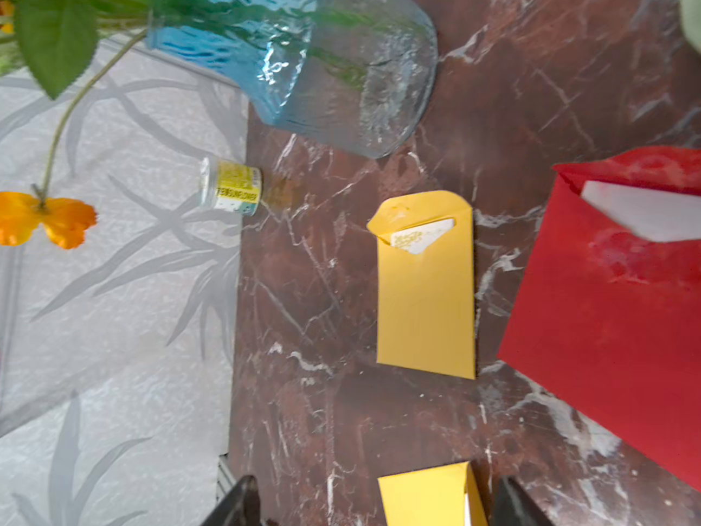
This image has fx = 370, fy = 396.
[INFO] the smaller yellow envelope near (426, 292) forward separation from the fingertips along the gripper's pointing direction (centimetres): 19
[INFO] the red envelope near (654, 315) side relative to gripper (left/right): right
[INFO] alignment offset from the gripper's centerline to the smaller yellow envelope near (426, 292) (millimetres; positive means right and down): (40, 48)
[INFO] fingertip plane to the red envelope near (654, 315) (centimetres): 8
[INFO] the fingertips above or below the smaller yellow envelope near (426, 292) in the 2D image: below
